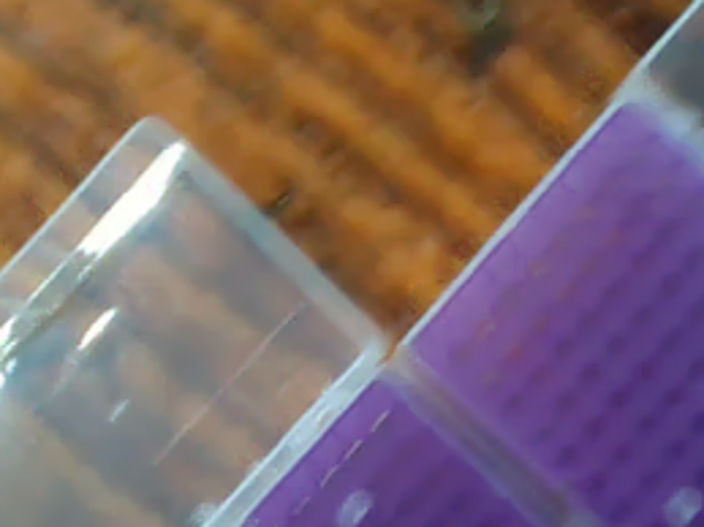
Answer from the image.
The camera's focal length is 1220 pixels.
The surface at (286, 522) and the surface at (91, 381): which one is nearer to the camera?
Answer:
The surface at (286, 522).
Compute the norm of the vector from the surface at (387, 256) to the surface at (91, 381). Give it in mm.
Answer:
88 millimeters.
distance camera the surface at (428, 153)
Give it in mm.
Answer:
336 millimeters.
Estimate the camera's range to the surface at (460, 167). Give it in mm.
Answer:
335 millimeters.
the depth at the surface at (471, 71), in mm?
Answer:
335 millimeters.
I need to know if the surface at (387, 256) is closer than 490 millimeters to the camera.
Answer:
Yes.
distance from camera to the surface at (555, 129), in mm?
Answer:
333 millimeters.
